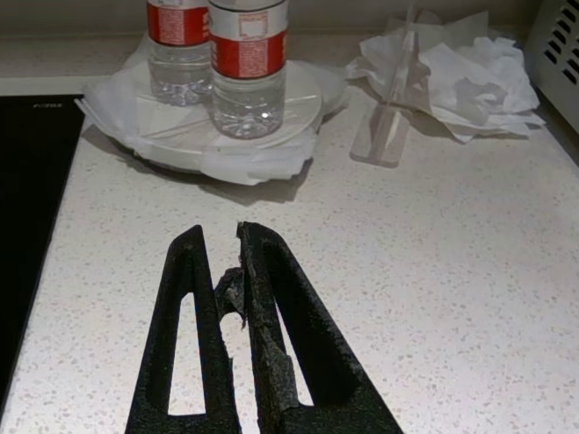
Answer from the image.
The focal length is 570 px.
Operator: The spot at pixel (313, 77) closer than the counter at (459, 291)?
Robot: nope
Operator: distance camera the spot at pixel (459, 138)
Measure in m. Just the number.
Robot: 0.570
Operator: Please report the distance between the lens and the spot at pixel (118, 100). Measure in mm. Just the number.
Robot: 521
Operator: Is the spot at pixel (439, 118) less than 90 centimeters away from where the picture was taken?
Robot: yep
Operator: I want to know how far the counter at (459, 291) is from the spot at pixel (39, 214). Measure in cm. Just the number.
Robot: 32.9
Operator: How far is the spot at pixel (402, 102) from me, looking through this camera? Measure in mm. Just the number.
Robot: 584
